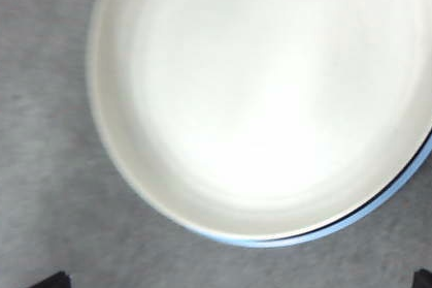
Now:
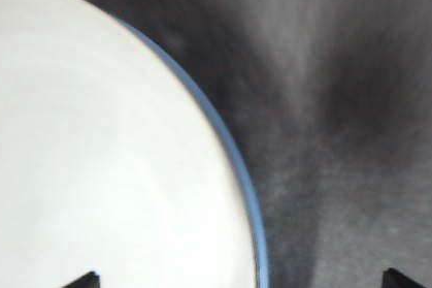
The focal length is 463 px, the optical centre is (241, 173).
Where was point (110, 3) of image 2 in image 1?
out of view
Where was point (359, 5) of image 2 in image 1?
out of view
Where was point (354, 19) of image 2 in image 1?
out of view
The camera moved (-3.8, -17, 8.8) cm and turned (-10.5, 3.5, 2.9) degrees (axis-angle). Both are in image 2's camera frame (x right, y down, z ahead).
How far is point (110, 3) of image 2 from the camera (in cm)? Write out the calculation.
In image 1: out of view, so can't triangulate
Depth by eye ≈ 19.1 cm
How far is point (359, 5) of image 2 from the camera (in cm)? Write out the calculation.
In image 1: out of view, so can't triangulate
Depth by eye ≈ 15.4 cm
